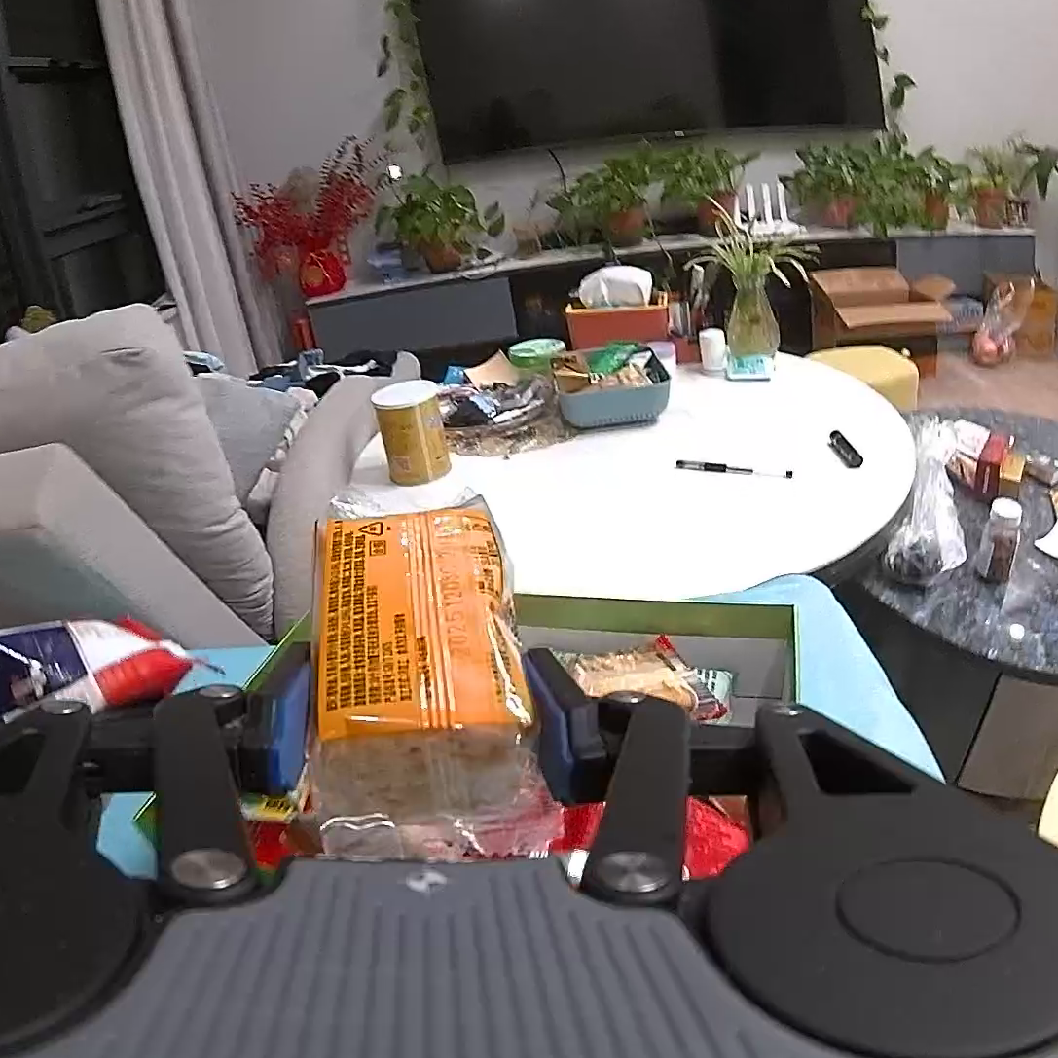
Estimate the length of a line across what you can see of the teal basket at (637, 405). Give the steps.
True span: about 15.3 cm
Edges: (568, 424), (670, 380)
Span in pixels = sqrt((670 - 568)^2 + (424 - 380)^2) = 111 px
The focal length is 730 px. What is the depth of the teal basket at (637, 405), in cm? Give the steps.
Depth = focal length * true span / span in pixels = 730 * 15.3 / 111 = 100.6 cm
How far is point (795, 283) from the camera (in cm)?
205.5
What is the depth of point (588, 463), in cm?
89.4
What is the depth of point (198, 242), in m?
2.192
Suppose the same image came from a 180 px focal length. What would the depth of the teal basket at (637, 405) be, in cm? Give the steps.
Depth = focal length * true span / span in pixels = 180 * 15.3 / 111 = 24.8 cm
